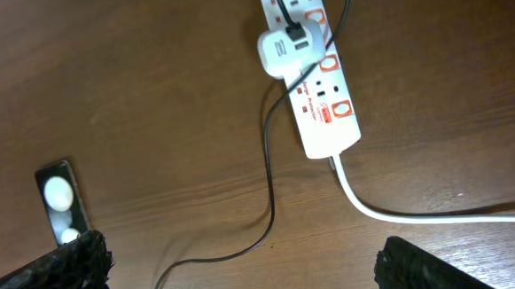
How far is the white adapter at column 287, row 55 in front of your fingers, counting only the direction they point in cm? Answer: 24 centimetres
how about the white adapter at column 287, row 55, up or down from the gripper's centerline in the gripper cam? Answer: Up
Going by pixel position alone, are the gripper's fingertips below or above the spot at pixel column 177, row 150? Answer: Below
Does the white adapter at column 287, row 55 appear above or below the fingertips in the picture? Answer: Above
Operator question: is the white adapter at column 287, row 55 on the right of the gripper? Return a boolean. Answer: True
